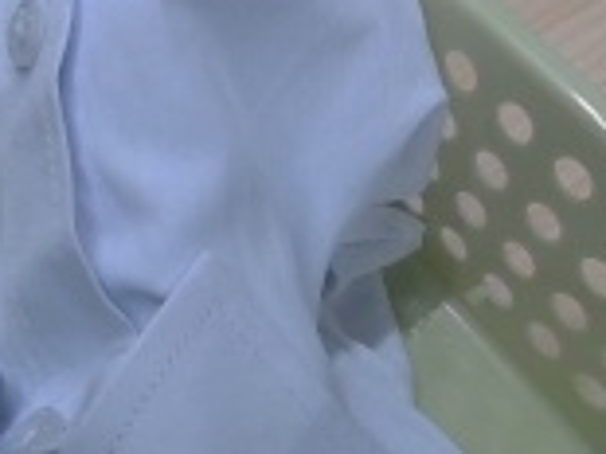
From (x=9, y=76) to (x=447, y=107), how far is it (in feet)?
0.264

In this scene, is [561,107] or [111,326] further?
[561,107]

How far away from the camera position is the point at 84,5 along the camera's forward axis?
134 millimetres

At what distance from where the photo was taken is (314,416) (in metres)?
0.127

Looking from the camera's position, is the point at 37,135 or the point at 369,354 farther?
the point at 369,354

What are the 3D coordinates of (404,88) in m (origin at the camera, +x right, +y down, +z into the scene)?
(0.018, -0.024, 0.154)

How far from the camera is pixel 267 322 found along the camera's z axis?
0.423ft

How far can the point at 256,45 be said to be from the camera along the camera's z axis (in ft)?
0.472

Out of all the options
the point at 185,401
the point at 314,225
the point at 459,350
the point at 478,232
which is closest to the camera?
the point at 185,401

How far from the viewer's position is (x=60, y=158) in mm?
126

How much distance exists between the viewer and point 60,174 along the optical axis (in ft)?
0.413

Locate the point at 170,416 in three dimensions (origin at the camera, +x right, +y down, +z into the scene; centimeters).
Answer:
(-1.8, 2.6, 11.2)

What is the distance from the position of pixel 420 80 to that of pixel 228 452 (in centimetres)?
7.6

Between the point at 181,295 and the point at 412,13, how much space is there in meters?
0.072

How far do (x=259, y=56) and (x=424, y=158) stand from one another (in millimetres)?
49

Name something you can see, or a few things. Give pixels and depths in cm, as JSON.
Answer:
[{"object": "crumpled white shirt", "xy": [197, 287], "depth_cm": 12.0}, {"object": "pale green perforated basket", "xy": [588, 252], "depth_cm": 16.5}]

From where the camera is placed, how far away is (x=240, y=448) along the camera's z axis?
117 millimetres

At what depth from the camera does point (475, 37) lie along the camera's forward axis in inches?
6.29
